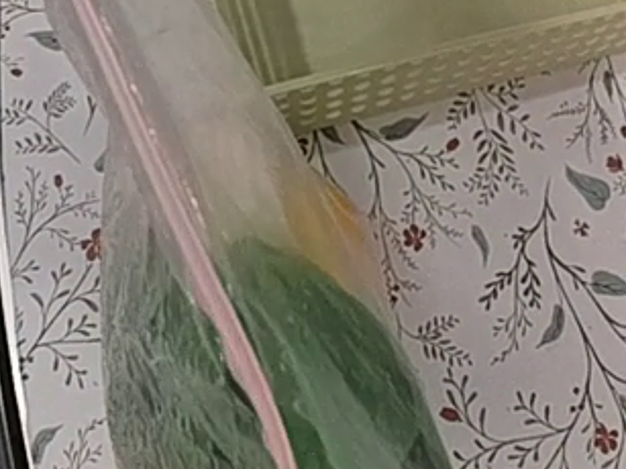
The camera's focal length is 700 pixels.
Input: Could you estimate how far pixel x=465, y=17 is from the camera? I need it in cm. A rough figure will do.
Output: The depth is 43 centimeters.
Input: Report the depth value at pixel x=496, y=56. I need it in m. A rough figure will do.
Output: About 0.36 meters from the camera.
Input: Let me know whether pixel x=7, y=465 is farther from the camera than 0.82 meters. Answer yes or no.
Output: No
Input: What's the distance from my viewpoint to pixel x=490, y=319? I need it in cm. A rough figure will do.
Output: Its depth is about 38 centimeters.
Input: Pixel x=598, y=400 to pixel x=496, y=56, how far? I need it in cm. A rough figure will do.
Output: Around 20 centimeters, point to point.
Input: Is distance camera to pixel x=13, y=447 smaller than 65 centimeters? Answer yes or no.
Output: Yes
